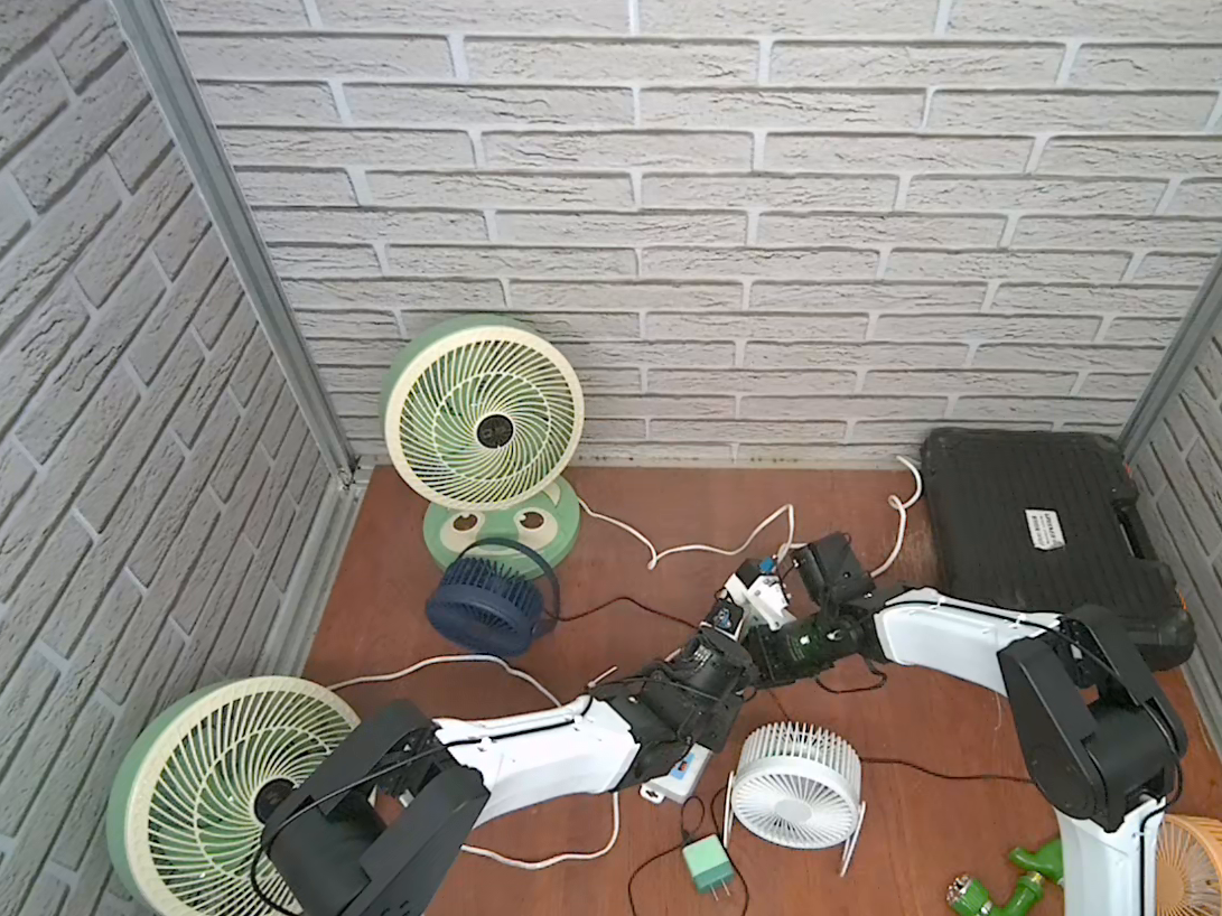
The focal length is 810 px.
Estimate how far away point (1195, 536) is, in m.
1.085
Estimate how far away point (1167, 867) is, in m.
0.773
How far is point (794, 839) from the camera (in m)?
0.844
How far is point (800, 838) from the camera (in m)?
0.841
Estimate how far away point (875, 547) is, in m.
1.139
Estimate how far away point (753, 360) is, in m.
1.126
